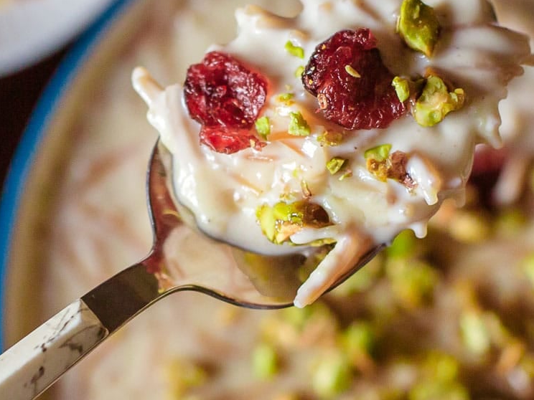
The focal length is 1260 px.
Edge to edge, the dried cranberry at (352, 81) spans fourteen millimetres.
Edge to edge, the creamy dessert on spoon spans thirty-six millimetres.
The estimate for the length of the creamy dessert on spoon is fifty-one millimetres.
